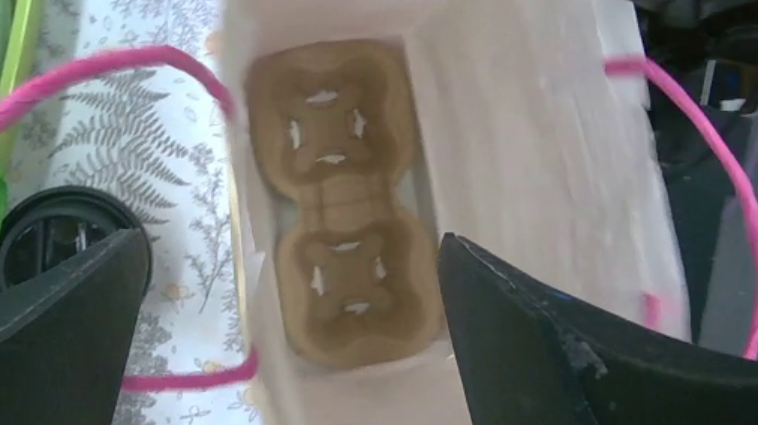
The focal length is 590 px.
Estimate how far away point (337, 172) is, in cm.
40.6
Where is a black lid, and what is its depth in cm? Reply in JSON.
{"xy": [60, 222], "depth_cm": 31.6}
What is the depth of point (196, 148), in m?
0.429
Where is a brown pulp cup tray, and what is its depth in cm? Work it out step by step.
Location: (330, 104)
Endpoints: (319, 43), (372, 362)
Size in pixels = sqrt((372 - 319)^2 + (362 - 43)^2) = 323 px
Physical size ≈ 21.4 cm
Depth = focal length * physical size / size in pixels = 590 * 21.4 / 323 = 39.1 cm
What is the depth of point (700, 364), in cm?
6.9
